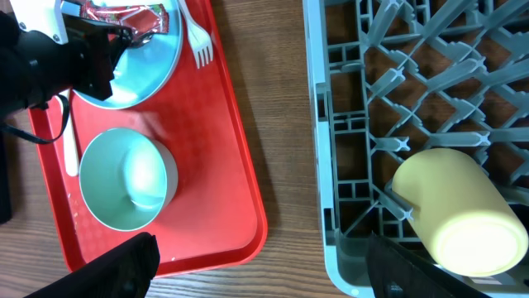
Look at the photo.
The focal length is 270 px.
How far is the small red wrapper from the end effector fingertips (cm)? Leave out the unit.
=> 32.5
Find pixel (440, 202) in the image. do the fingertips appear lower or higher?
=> lower
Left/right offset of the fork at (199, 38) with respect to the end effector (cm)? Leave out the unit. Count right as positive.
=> -7.6
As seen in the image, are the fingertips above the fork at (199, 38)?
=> no
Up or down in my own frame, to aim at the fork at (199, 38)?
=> up
